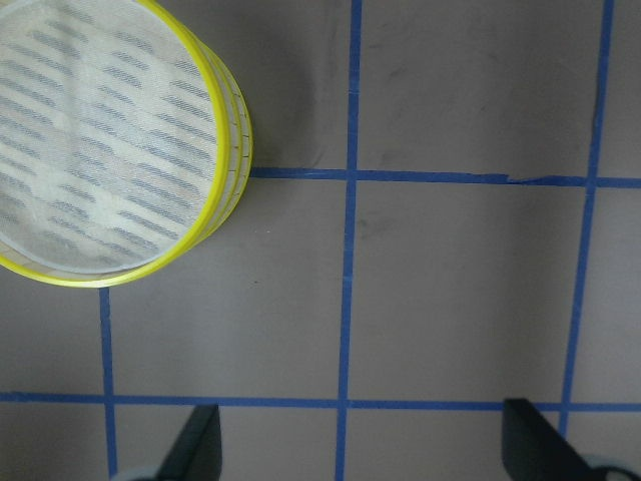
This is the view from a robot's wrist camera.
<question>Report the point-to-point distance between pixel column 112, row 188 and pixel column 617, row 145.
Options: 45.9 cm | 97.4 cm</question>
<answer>45.9 cm</answer>
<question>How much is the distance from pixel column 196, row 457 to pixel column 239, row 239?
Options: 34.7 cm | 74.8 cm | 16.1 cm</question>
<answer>34.7 cm</answer>
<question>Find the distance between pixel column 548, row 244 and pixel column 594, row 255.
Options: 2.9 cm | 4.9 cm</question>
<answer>4.9 cm</answer>
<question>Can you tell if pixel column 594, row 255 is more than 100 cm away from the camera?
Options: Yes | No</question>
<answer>No</answer>
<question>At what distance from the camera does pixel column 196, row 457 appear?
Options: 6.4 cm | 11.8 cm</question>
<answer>11.8 cm</answer>
